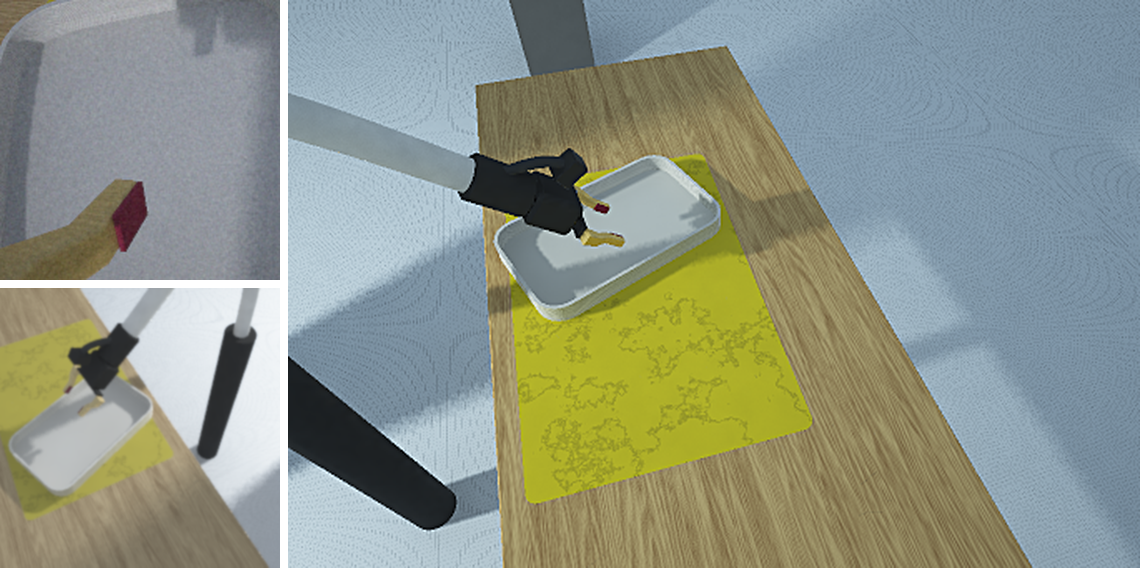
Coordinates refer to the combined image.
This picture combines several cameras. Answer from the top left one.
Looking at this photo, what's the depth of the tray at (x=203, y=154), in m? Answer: 0.180
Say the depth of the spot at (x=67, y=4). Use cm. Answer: 22.8
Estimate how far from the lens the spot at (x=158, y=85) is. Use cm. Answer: 20.7
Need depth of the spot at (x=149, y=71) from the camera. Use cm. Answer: 21.4
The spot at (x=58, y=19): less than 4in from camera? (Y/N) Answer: N
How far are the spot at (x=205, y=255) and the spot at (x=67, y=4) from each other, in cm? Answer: 17.6
